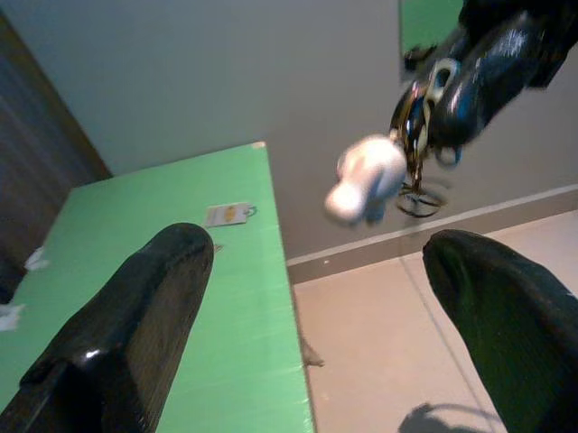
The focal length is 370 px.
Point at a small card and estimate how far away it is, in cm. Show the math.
Position in the image: (228, 214)
Edges: (207, 217), (250, 212)
Span in the image = √((250 − 207)² + (217 − 212)²) = 43 px
True span ≈ 7.7 cm
Depth = focal length × true span ÷ span in the image = 370 × 7.7 ÷ 43 = 66.3 cm
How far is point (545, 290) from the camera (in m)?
0.066
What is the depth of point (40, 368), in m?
0.057
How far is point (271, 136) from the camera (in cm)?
76.9
